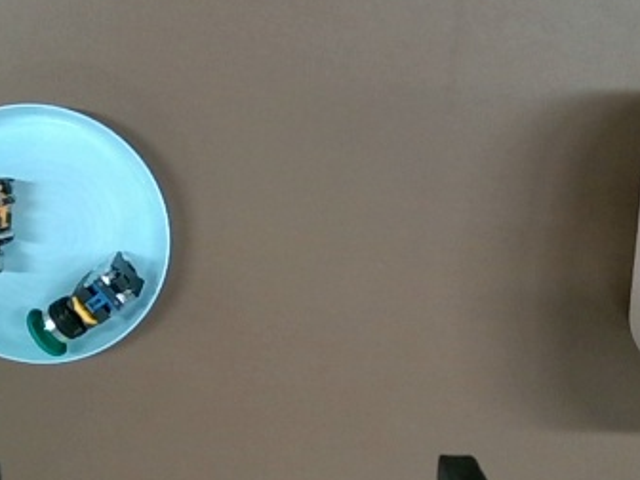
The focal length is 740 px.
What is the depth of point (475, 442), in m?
0.559
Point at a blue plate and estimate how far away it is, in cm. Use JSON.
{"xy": [88, 199], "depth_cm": 52.4}
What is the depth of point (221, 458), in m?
0.561
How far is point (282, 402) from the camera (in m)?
0.553
